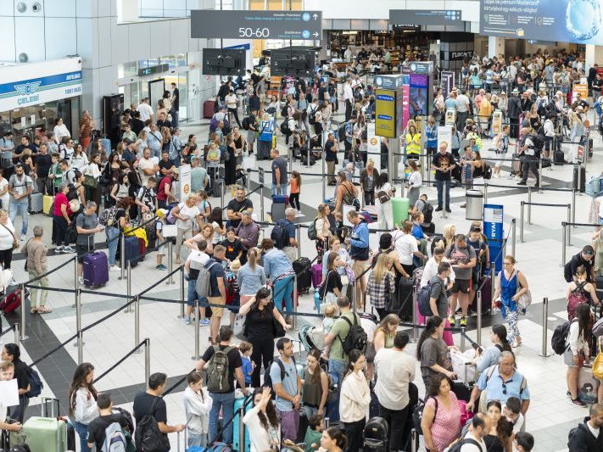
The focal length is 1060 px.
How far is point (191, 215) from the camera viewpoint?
1694cm

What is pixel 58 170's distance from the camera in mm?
21139

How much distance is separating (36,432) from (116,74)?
21.4m

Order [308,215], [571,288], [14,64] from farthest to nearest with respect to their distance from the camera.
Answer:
[14,64], [308,215], [571,288]

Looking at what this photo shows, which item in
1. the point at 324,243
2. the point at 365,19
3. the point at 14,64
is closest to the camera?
the point at 324,243

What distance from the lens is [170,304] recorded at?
16081mm

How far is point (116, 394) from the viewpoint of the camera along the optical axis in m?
12.5

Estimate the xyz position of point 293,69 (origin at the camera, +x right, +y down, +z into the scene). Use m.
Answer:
(-0.24, -4.88, 32.94)

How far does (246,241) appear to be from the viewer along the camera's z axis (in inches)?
621

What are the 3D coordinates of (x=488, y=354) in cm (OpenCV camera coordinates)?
(189, 130, 1072)

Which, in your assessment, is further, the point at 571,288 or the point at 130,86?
the point at 130,86

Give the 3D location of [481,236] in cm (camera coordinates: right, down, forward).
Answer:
(254, 14, 1499)

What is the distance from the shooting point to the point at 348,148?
27.5 metres

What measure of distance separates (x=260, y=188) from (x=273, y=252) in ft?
27.3

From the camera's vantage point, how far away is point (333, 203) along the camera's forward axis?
64.4ft

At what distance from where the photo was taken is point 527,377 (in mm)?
12972

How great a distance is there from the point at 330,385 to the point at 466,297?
4.47 m

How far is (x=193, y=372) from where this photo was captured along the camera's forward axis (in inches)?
386

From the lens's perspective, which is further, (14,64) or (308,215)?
(14,64)

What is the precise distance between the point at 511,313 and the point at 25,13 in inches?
765

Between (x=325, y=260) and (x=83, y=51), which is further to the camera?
(x=83, y=51)

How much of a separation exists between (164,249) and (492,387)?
955 centimetres

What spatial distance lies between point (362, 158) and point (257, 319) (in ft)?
45.5
